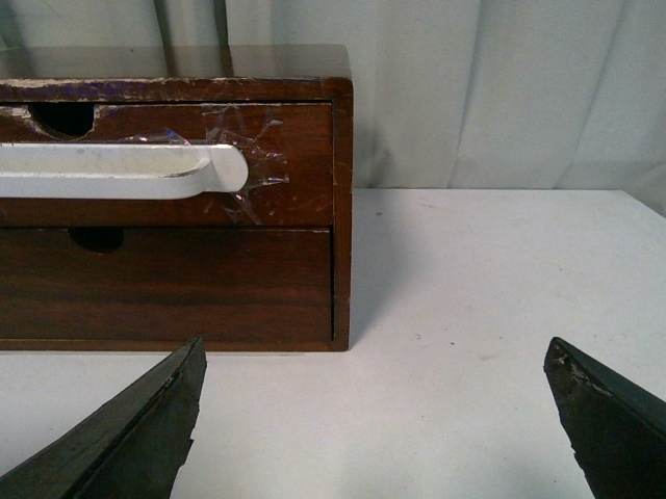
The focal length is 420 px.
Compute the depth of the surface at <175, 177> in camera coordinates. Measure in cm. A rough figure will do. It's 23 cm away.
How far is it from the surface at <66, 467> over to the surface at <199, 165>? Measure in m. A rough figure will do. About 0.20 m, straight-line.
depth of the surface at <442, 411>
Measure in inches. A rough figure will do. The surface at <442, 411> sits about 12 in away.
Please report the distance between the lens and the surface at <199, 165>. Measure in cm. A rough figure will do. Estimated at 24 cm.
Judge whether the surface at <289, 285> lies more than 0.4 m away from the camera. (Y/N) N
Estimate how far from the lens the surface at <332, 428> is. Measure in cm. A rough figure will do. The camera is 29 cm from the surface at <332, 428>.
